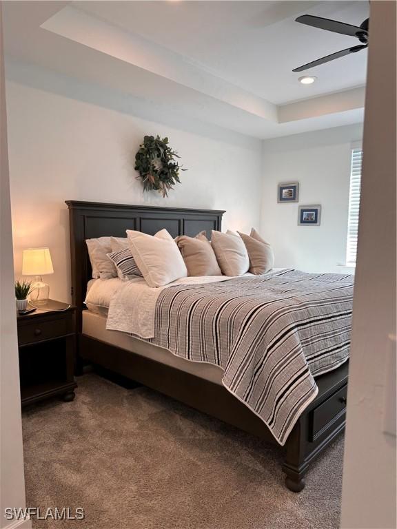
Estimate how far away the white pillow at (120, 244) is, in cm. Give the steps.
Endpoints: (110, 244), (128, 244)
Physical size ≈ 15.0 cm
Apparent size = 128 - 110 = 18 px
Focal length ≈ 370 px
Distance = focal length · physical size / apparent size = 370 · 15.0 / 18 = 308.3 cm
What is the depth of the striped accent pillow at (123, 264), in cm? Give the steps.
Endpoints: (118, 250), (131, 279)
Physical size ≈ 25.2 cm
Apparent size = √((131 - 118)² + (279 - 250)²) = 32 px
Distance = focal length · physical size / apparent size = 370 · 25.2 / 32 = 291.4 cm
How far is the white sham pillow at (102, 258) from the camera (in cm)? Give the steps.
Endpoints: (98, 237), (105, 279)
Physical size ≈ 36.1 cm
Apparent size = √((105 - 98)² + (279 - 237)²) = 43 px
Distance = focal length · physical size / apparent size = 370 · 36.1 / 43 = 310.6 cm
